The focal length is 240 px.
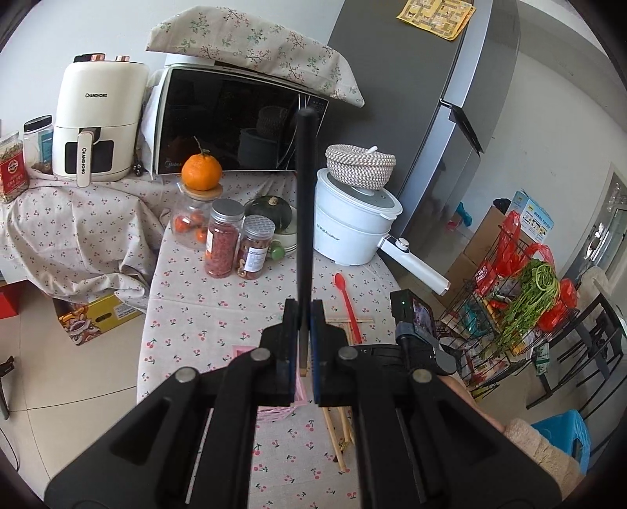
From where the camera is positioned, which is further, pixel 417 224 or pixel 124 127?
pixel 417 224

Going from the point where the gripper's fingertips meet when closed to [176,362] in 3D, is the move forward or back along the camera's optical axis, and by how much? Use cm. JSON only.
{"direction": "forward", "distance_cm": 15.5}

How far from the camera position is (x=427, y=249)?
1.250 m

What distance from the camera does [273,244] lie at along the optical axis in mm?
480

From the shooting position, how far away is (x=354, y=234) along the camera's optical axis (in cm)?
54.1

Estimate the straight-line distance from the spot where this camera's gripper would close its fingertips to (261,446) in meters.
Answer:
0.251

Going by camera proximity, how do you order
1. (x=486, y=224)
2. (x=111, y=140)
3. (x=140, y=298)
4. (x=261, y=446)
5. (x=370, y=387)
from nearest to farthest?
(x=370, y=387) → (x=261, y=446) → (x=111, y=140) → (x=140, y=298) → (x=486, y=224)

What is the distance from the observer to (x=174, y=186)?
510 millimetres

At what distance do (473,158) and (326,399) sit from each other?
121.8 centimetres

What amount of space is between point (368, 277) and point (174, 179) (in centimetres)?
54.9

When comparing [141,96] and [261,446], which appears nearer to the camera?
[261,446]

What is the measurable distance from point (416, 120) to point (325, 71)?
304mm

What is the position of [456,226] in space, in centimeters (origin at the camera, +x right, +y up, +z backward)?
(169.4, 21.5, -227.3)

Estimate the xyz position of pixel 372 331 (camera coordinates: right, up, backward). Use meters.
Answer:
(0.144, -0.176, -0.460)

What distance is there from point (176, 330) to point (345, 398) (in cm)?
34.3

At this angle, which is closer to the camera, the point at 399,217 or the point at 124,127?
the point at 124,127

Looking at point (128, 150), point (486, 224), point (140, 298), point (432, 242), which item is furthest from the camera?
point (432, 242)

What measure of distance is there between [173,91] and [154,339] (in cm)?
44.8

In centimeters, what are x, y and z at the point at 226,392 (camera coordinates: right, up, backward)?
(-2.3, -4.4, -6.1)

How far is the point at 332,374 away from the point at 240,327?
33.4 centimetres

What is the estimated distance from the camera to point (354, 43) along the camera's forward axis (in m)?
0.650

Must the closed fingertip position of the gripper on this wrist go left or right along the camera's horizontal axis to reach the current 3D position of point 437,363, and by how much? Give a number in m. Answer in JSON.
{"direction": "right", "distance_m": 0.137}

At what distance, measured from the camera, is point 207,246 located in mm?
408

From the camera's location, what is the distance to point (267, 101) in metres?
0.498

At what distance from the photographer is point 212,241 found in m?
0.395

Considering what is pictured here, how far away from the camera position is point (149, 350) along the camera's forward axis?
0.280 metres

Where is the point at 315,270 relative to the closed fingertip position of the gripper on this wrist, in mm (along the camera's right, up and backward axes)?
(30, -21, -431)
